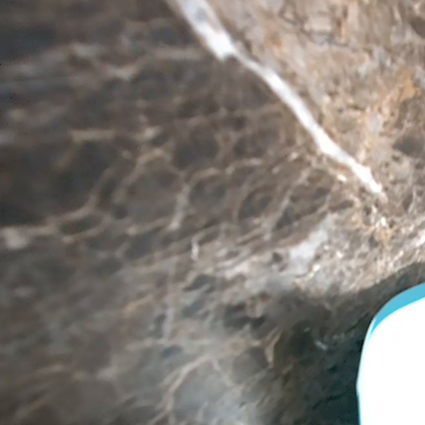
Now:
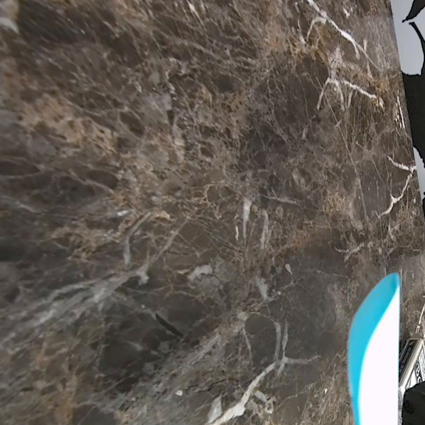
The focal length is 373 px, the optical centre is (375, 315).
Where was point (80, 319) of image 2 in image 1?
out of view
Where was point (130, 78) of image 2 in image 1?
out of view
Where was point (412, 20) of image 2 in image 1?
out of view
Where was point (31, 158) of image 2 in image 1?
out of view
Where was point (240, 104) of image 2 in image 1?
out of view
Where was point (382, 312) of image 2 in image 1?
moved
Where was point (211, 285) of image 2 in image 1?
out of view
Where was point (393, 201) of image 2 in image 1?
out of view
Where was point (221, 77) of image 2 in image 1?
out of view
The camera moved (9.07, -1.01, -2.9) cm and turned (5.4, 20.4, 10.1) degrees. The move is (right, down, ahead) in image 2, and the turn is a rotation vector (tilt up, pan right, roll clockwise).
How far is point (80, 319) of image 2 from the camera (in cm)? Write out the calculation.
In image 1: out of view, so can't triangulate
Depth: about 14.2 cm
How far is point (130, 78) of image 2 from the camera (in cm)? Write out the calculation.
In image 1: out of view, so can't triangulate
Depth: about 16.5 cm
